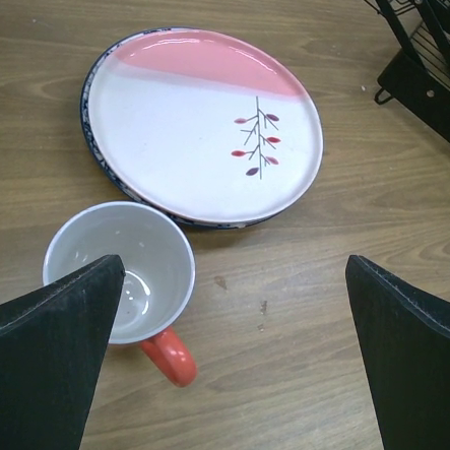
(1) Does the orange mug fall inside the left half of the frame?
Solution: yes
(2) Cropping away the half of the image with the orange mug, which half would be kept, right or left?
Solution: right
